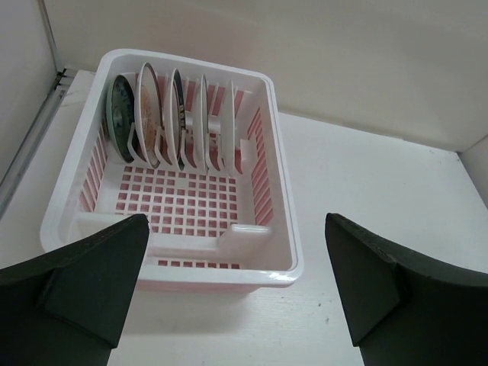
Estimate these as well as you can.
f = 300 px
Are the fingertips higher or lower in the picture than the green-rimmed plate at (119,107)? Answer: lower
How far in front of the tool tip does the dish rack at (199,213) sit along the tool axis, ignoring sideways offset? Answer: about 22.1 centimeters
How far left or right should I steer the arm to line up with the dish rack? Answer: left: 7.8 centimeters
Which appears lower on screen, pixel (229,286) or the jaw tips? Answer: pixel (229,286)
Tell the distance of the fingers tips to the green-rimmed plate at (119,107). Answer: about 40.3 centimeters
